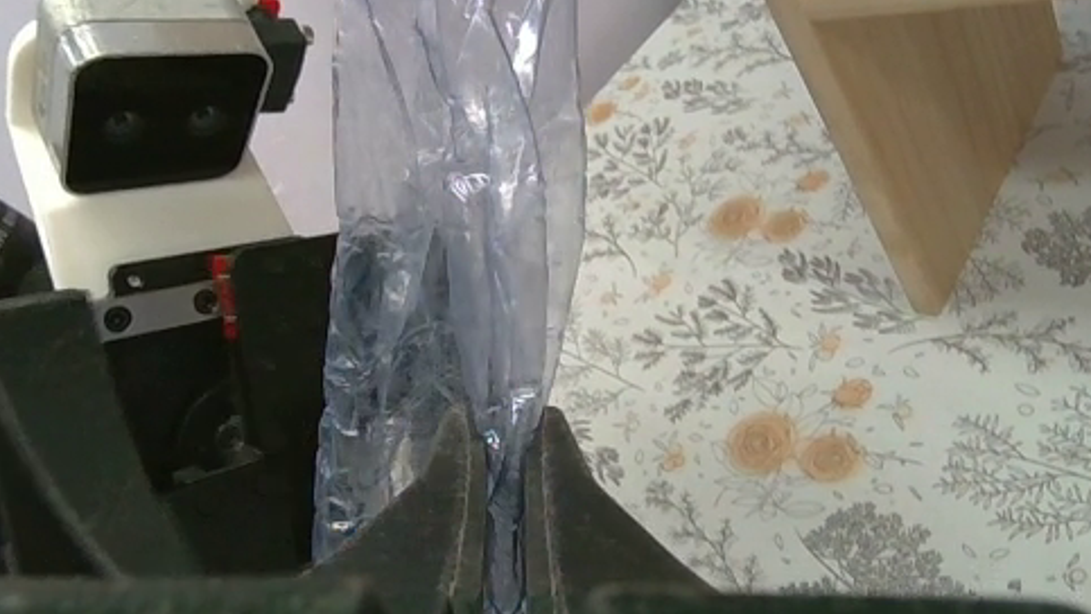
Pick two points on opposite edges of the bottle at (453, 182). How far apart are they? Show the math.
Real size ≈ 3.7 cm
Endpoints: (336, 178), (582, 188)
Apparent size = √((582 − 336)² + (188 − 178)²) = 246 px
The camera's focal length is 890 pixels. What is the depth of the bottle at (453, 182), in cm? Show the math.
Distance from the camera = focal length × real size / apparent size = 890 × 3.7 / 246 = 13.4 cm
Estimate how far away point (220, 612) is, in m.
0.03
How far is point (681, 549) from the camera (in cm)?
47.3
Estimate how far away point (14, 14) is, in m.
0.59
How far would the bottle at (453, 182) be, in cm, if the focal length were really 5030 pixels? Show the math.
Distance from the camera = focal length × real size / apparent size = 5030 × 3.7 / 246 = 75.7 cm
